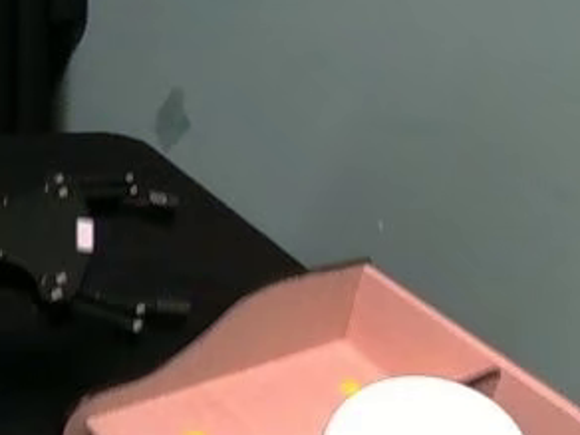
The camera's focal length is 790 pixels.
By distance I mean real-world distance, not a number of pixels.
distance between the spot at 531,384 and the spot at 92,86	32 inches
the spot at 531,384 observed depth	15 inches
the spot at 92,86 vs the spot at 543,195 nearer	the spot at 543,195
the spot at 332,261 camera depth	29 inches
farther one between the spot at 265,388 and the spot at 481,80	the spot at 481,80
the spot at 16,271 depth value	16 inches
